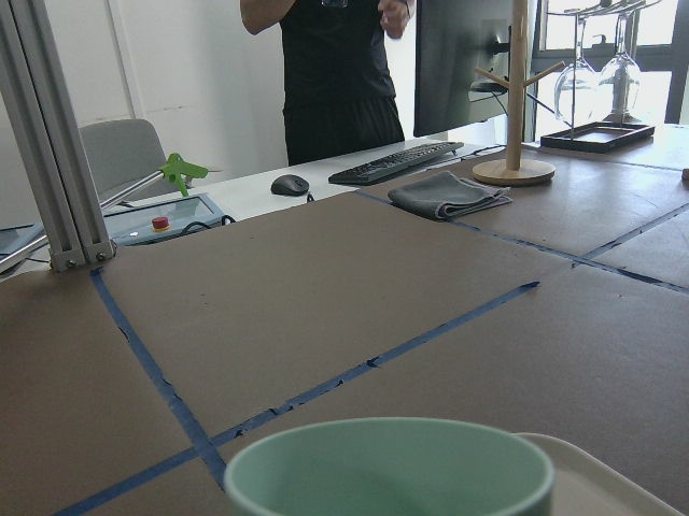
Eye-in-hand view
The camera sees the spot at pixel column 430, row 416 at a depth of 31.0 centimeters.
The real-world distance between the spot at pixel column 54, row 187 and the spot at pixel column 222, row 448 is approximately 40.0 centimeters.
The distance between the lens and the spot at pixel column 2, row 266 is 82.4 centimeters.
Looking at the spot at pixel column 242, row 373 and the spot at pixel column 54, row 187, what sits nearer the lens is the spot at pixel column 242, row 373.
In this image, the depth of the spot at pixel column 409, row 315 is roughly 42.8 centimeters.
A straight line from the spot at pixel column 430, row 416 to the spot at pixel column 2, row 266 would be 80.8 centimeters long.
